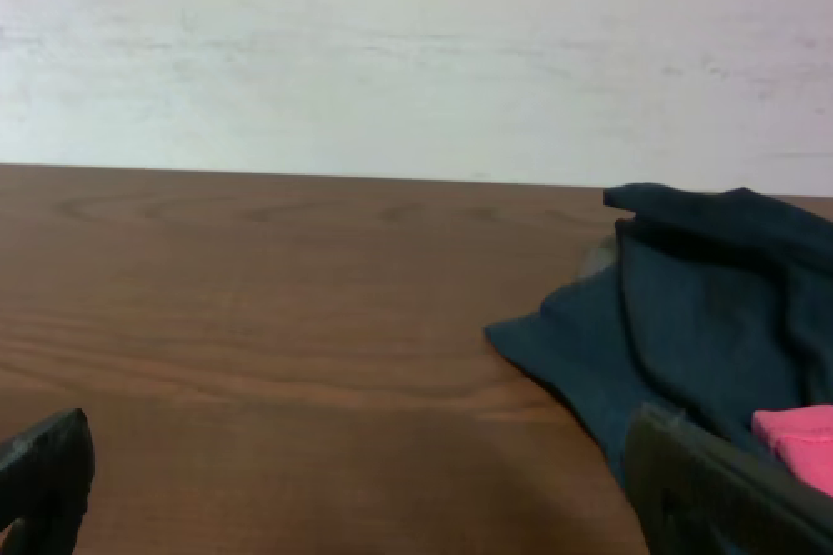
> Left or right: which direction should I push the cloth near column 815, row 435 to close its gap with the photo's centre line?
Left
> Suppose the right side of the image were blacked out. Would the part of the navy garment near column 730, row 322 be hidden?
Yes
